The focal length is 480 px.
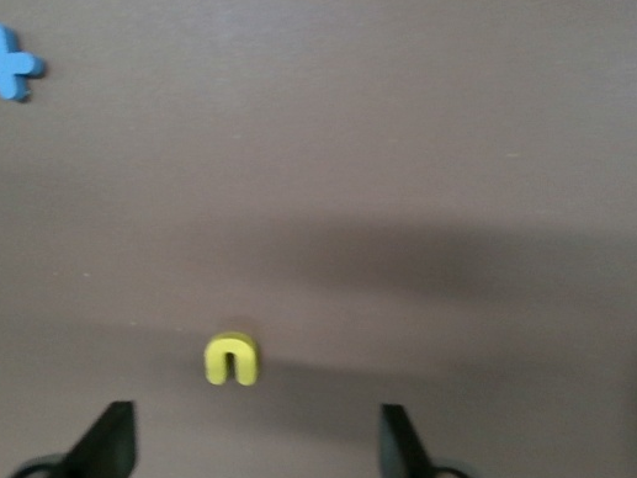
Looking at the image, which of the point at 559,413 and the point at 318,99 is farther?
the point at 559,413

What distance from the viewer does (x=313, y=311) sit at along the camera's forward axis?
224mm

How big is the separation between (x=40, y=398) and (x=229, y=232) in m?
0.14

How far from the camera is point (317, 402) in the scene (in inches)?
9.22

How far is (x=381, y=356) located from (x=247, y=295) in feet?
0.23

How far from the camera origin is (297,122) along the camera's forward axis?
0.21 m

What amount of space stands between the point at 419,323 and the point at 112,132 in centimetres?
16.4

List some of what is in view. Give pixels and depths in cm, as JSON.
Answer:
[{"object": "blue cross", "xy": [5, 59], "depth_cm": 19.4}]

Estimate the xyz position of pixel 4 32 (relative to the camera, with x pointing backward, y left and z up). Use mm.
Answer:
(-193, 132, 87)

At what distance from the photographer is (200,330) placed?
22.7 cm

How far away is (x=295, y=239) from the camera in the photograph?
0.710 feet

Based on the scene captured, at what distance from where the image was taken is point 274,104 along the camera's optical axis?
0.20 metres

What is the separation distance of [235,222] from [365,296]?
0.07 m

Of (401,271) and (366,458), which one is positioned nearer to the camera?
(401,271)

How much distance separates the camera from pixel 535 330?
22.4 cm

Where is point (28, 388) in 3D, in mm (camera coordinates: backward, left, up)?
(-235, 150, -77)

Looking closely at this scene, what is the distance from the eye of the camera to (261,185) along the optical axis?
0.694 ft
